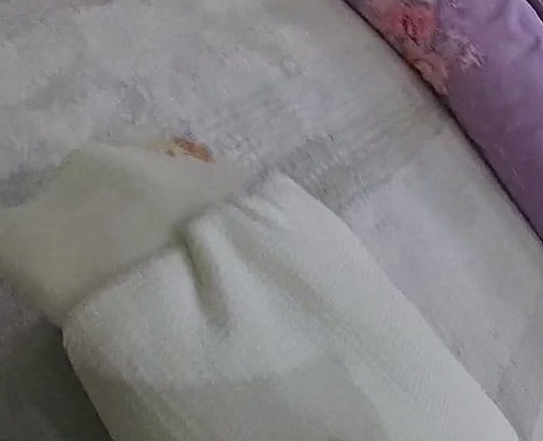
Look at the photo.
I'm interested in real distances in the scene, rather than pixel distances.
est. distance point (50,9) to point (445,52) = 34 cm
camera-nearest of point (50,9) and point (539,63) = point (50,9)
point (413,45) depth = 44 cm
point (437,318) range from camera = 31 cm
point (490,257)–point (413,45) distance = 21 cm
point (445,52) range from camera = 43 cm
